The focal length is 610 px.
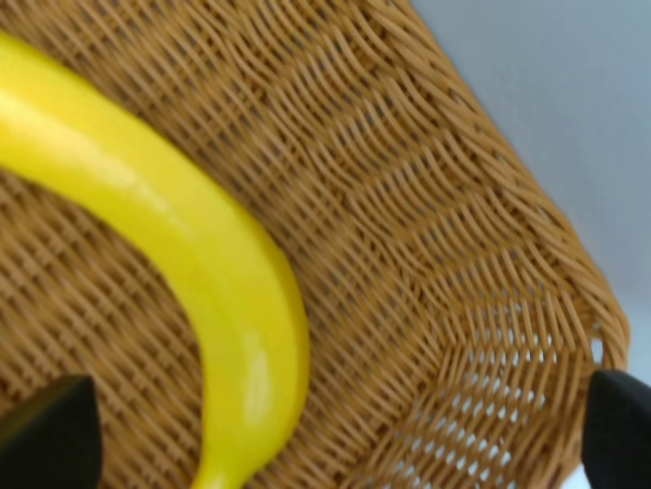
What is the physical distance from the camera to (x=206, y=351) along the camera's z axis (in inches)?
7.18

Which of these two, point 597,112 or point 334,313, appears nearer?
point 597,112

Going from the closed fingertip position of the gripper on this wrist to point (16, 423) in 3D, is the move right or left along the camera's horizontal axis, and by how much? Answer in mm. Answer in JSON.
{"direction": "left", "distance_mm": 52}

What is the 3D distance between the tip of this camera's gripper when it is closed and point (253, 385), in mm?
68

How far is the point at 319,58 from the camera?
8.02 inches

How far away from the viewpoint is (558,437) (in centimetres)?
21.0

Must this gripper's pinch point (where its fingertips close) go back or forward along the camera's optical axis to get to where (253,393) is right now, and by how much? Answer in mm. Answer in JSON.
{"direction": "forward", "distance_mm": 63}

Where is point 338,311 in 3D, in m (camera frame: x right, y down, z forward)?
(0.005, 0.024, 0.235)

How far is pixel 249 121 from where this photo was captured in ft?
0.72

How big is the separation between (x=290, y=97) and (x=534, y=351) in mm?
128

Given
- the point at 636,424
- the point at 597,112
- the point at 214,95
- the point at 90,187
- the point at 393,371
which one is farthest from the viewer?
the point at 393,371

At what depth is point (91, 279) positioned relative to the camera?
0.20m

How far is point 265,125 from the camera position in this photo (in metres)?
0.22

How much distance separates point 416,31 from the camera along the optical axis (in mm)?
185

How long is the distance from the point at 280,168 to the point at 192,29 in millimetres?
56

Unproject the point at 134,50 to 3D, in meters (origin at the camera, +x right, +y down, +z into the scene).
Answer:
(-0.064, -0.066, 0.207)

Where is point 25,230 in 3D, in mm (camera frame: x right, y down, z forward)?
(-94, -5, 195)

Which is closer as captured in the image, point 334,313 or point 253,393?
point 253,393

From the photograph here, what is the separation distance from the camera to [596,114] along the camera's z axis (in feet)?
0.62

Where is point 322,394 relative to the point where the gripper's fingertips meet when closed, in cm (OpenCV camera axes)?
(-0.6, 2.5, 11.4)

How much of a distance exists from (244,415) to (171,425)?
39mm

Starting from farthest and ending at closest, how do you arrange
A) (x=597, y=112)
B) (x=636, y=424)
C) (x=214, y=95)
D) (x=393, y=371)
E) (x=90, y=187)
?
(x=393, y=371) → (x=214, y=95) → (x=597, y=112) → (x=90, y=187) → (x=636, y=424)

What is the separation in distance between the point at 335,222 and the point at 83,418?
0.14 m

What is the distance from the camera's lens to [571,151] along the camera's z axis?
201mm

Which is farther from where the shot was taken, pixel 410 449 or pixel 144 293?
pixel 410 449

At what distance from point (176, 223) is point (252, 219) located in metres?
0.02

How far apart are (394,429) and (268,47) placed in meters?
0.15
